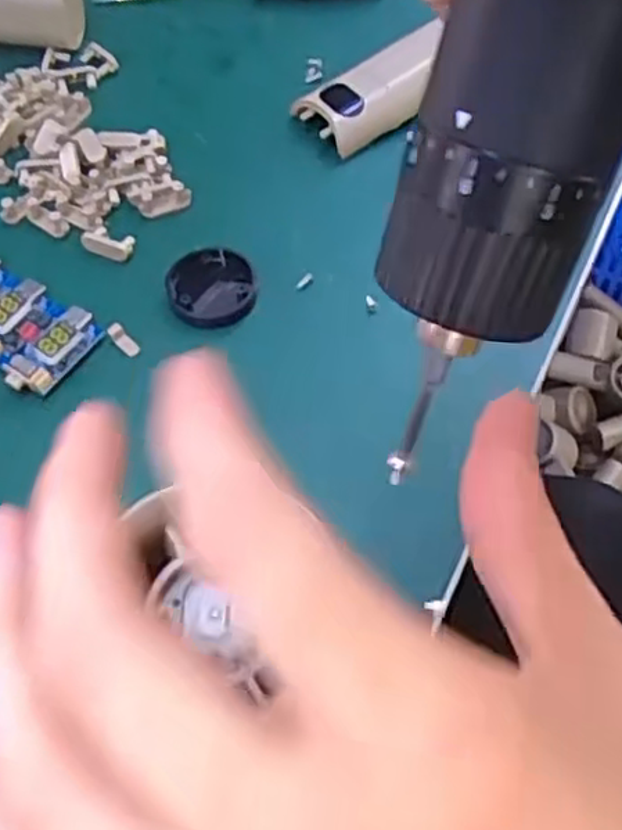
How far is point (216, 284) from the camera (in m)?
0.30
